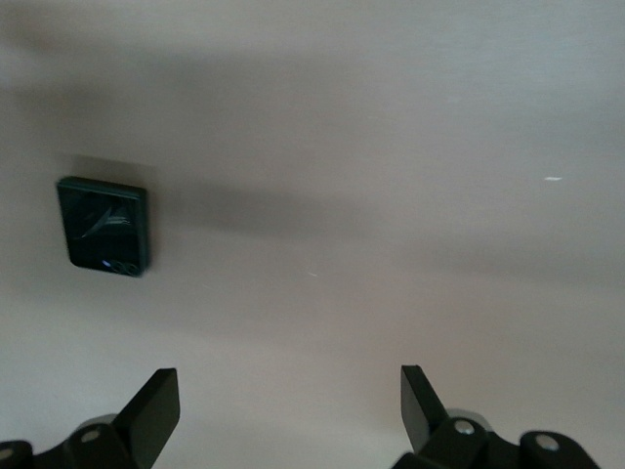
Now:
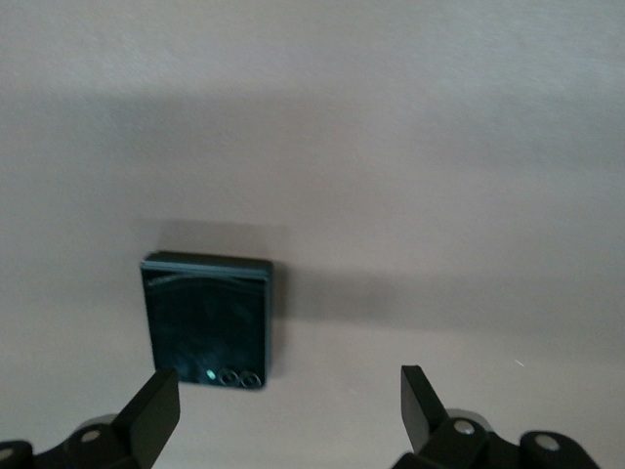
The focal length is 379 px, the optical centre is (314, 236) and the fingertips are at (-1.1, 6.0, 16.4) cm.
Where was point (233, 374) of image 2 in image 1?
[120, 264]
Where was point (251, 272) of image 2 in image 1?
[127, 193]
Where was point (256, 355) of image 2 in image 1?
[135, 252]
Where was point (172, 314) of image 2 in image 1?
[78, 218]
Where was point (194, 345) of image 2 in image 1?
[95, 242]
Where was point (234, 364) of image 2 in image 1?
[120, 257]
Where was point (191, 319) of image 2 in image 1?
[91, 223]
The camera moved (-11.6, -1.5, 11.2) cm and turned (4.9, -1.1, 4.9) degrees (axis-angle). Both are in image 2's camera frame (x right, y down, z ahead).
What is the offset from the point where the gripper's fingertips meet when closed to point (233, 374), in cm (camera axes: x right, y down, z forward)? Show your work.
In image 1: (120, 264)
Lens distortion: small
Without the rotation = (120, 264) rotated by (-4.9, 1.1, -4.9) degrees = (131, 313)
Parallax in x = 131 − 233 = -102 px
Pixels from centre = 131 − 314 = -183 px
Depth = (focal length × move right − pixels from centre × move ahead) ÷ parallax = (379 × (-11.6) − (-183) × 11.2) ÷ (-102) = (-4396.4 − (-2049.6)) ÷ (-102) = -2346.8 ÷ (-102) = 23.0 cm
Right of the camera = (x − centre x) × depth ÷ focal length = (233 − 314) × 23.0 ÷ 379 = -4.9 cm
Down from the camera = (y − centre y) × depth ÷ focal length = (374 − 236) × 23.0 ÷ 379 = 8.4 cm
From the fingertips = (right, down, depth) − fingertips = (-4.9, 8.4, 23.0) − (-1.1, 6.0, 16.4) = (-3.8, 2.4, 6.6) cm
If I closed now, would that point be between the fingertips? no
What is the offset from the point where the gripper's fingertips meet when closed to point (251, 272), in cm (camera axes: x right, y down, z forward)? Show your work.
In image 1: (127, 193)
Lens distortion: small
Without the rotation = (127, 193) rotated by (-4.9, 1.1, -4.9) degrees = (135, 241)
Parallax in x = 135 − 251 = -116 px
Pixels from centre = 135 − 314 = -179 px
Depth = (focal length × move right − pixels from centre × move ahead) ÷ parallax = (379 × (-11.6) − (-179) × 11.2) ÷ (-116) = (-4396.4 − (-2004.8)) ÷ (-116) = -2391.6 ÷ (-116) = 20.6 cm
Right of the camera = (x − centre x) × depth ÷ focal length = (251 − 314) × 20.6 ÷ 379 = -3.4 cm
Down from the camera = (y − centre y) × depth ÷ focal length = (272 − 236) × 20.6 ÷ 379 = 2.0 cm
From the fingertips = (right, down, depth) − fingertips = (-3.4, 2.0, 20.6) − (-1.1, 6.0, 16.4) = (-2.3, -4.0, 4.2) cm
If I closed now, would that point be between the fingertips? no
